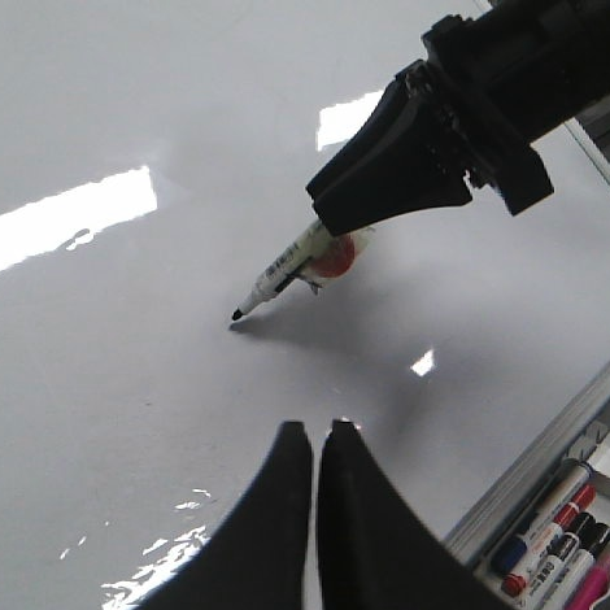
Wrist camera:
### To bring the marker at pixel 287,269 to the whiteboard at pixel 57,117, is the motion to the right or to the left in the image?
Left.

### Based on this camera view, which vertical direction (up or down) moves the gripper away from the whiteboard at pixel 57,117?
Down.

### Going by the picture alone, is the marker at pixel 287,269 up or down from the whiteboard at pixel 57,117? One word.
Down.

